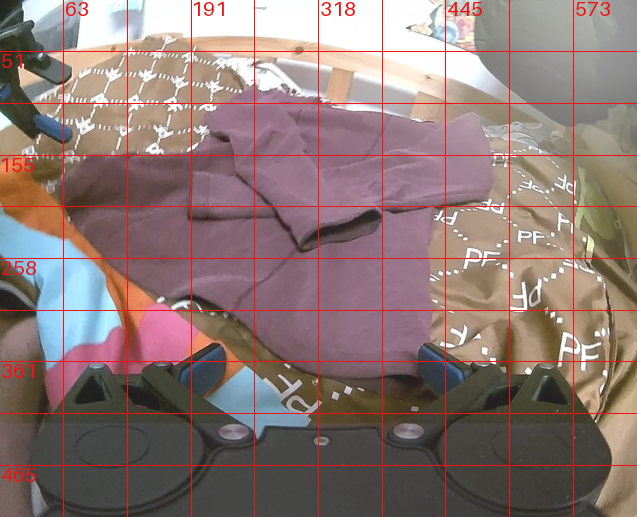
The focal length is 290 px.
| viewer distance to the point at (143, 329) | 15.9 centimeters |
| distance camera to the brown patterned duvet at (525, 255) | 22.0 centimeters |
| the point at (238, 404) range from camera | 13.4 centimeters |
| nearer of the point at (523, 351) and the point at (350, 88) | The point at (523, 351) |
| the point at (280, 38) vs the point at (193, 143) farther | The point at (280, 38) |
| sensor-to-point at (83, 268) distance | 14.4 centimeters |
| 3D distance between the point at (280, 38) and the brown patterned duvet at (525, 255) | 65.3 centimeters |
